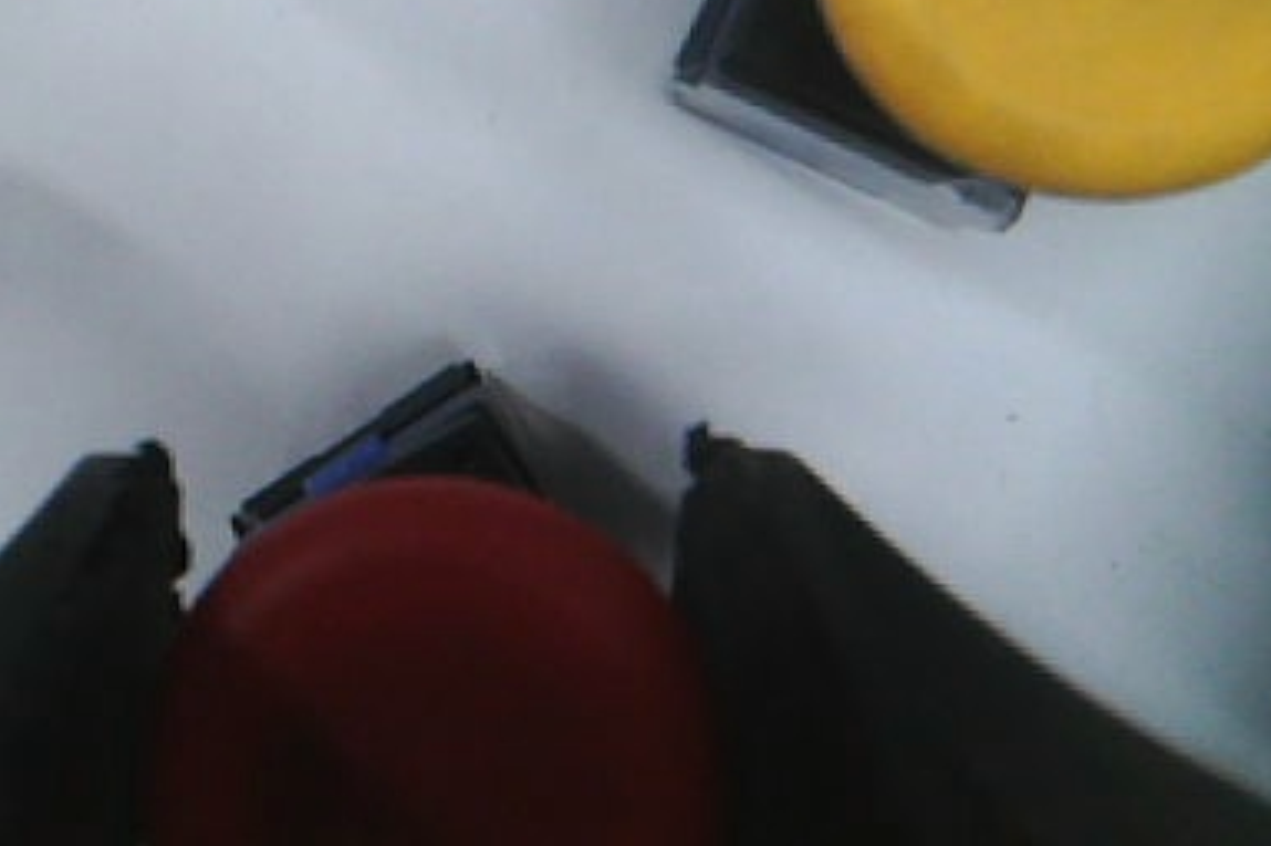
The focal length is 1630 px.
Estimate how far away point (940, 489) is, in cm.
17.8
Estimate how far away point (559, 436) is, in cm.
17.9
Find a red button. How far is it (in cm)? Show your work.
Position in the image: (433, 781)
Endpoints: (154, 769), (715, 769)
Apparent size = 715 − 154 = 561 px
True size ≈ 3.5 cm
Depth = focal length × true size / apparent size = 1630 × 3.5 / 561 = 10.2 cm
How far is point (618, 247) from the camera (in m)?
0.180
